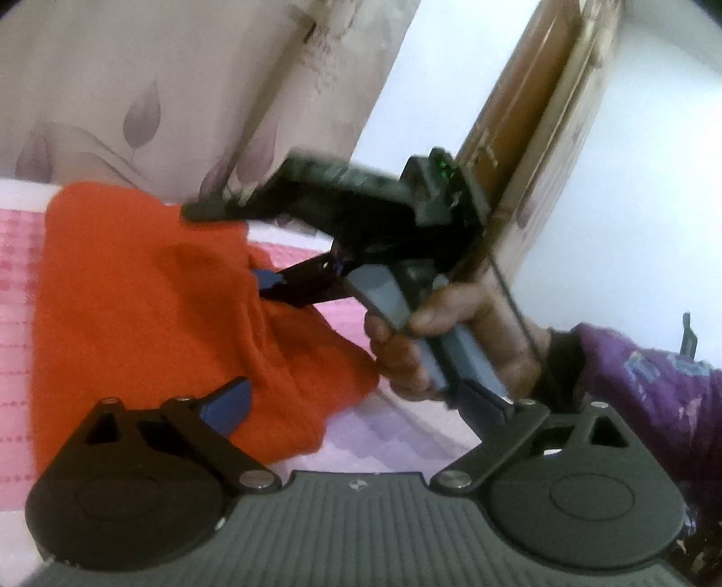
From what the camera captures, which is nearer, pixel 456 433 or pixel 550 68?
pixel 456 433

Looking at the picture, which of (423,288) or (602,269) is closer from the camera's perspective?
(423,288)

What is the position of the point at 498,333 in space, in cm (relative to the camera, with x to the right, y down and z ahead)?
(9.0, 2.2, 20.5)

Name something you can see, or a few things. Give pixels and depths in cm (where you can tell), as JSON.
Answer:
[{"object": "orange cloth", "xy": [149, 307]}, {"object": "leaf curtain", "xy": [149, 90], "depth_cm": 30.0}]

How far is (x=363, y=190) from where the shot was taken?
15.0cm

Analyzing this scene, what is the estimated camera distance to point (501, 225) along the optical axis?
125.9 cm

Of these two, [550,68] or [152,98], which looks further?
[550,68]

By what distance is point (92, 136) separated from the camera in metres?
0.278

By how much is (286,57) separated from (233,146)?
0.524 ft

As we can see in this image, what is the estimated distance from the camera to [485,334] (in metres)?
0.205

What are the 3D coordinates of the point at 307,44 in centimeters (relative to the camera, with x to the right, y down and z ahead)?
(-7.9, -38.3, 39.5)

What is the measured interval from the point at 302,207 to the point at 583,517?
0.511 ft

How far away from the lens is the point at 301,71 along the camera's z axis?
0.408 meters

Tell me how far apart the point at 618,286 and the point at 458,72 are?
1247 mm

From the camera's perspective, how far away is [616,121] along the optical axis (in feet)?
3.868

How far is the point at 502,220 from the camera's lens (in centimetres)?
126.0

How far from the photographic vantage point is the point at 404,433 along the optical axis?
0.207 m

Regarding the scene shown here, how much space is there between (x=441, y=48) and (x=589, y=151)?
1.207 meters
